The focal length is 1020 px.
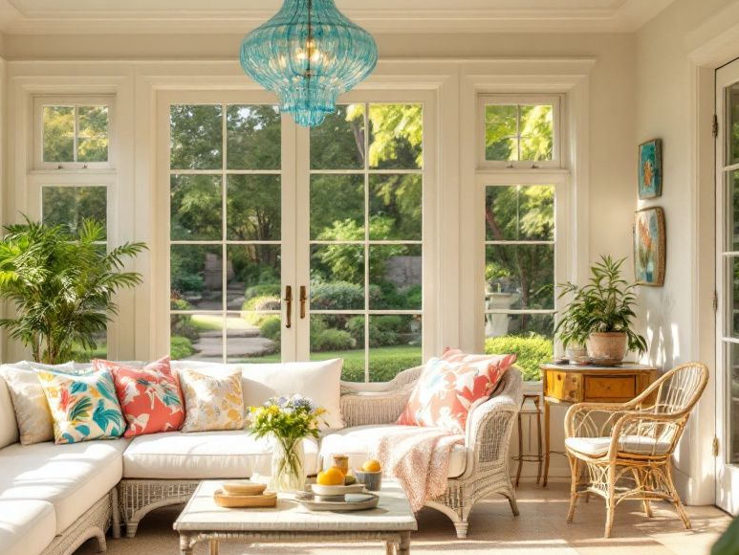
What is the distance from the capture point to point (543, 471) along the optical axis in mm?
6540

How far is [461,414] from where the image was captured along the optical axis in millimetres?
5475

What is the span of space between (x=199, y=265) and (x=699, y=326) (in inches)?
122

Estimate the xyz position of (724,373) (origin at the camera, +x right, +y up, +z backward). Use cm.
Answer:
(191, -52, -565)

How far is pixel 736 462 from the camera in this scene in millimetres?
5513

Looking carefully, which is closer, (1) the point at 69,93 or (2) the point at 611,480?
(2) the point at 611,480

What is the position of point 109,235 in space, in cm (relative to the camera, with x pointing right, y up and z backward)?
(-171, 27, -657)

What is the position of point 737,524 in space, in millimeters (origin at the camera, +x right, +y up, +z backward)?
(501, -338, -1428)

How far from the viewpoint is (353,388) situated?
6.14 m

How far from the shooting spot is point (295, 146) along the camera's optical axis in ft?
22.0

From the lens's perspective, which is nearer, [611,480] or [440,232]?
[611,480]

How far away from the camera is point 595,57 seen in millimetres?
6716

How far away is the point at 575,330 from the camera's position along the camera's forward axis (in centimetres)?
627

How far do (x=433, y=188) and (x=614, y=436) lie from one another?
2.24 metres

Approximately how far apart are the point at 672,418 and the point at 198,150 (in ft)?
11.2

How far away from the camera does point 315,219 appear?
675 centimetres

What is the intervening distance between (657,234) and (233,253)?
2.65m

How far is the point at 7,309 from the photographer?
253 inches

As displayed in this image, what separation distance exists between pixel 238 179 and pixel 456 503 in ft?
8.88

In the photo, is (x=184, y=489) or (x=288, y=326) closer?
(x=184, y=489)

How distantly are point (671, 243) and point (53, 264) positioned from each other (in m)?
3.67
